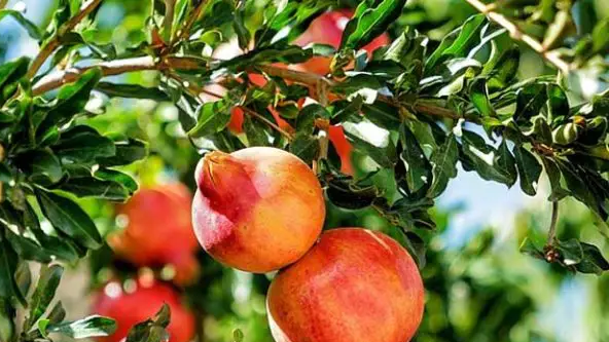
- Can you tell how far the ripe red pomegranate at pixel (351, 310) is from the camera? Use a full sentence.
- Relative to the camera, the ripe red pomegranate at pixel (351, 310) sits at a depth of 0.898m.
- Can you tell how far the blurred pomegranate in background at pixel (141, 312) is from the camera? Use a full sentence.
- Relative to the camera, the blurred pomegranate in background at pixel (141, 312) sits at a depth of 1.337m.
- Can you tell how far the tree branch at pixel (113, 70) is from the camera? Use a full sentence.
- Relative to the camera, the tree branch at pixel (113, 70) sits at a depth of 0.960m.
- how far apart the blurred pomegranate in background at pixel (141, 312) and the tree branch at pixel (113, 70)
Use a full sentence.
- A straight line from the blurred pomegranate in background at pixel (141, 312) to the tree branch at pixel (113, 70) would be 0.406m long.
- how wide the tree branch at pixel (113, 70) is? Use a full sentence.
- Edge to edge, the tree branch at pixel (113, 70) spans 0.008m.
